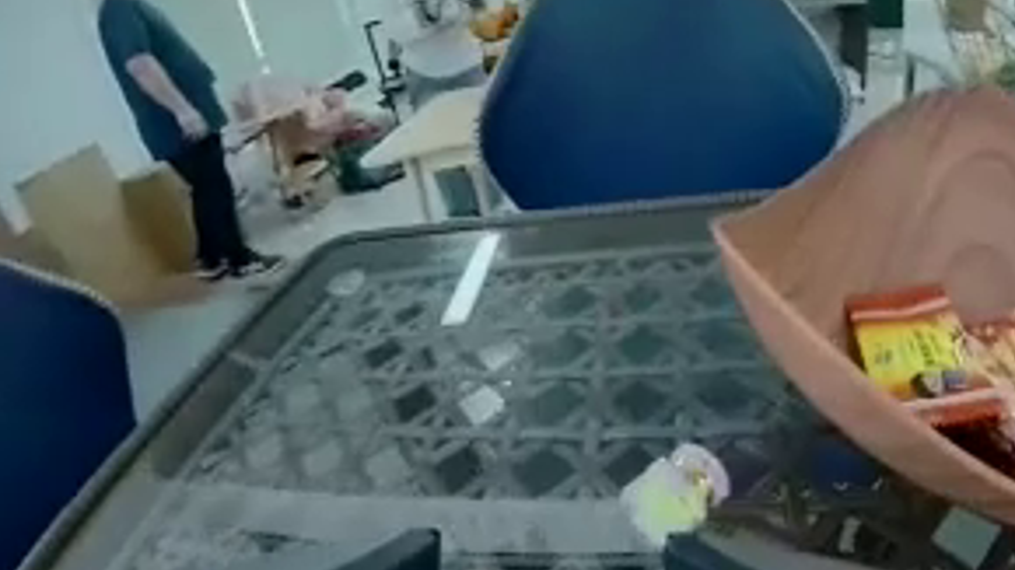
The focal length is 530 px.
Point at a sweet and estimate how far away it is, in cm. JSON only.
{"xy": [677, 494], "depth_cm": 16.7}
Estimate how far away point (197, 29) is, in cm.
330.6
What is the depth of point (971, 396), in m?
0.147
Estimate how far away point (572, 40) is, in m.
0.616
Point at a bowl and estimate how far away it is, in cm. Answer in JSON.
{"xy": [974, 194], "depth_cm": 22.6}
